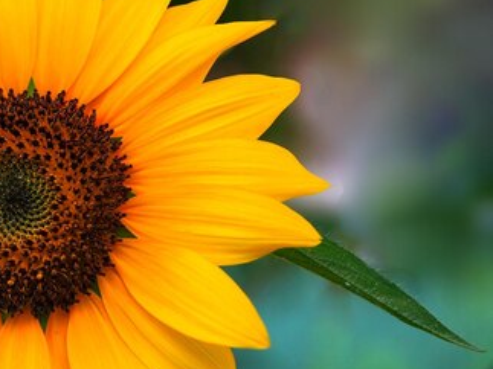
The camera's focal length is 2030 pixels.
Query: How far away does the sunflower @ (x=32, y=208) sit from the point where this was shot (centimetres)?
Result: About 58.8 cm.
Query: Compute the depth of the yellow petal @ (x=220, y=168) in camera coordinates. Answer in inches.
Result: Estimated at 21.3 in.
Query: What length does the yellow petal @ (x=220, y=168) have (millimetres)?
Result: 52 mm end to end.
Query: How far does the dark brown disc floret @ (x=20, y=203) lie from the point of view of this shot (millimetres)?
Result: 593 mm or so.
